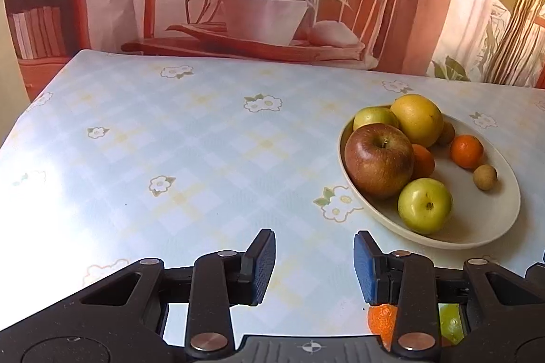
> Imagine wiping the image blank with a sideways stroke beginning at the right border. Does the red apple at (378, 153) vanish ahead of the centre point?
Yes.
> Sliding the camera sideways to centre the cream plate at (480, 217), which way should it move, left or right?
Right.
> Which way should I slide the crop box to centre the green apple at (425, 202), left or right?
Right.
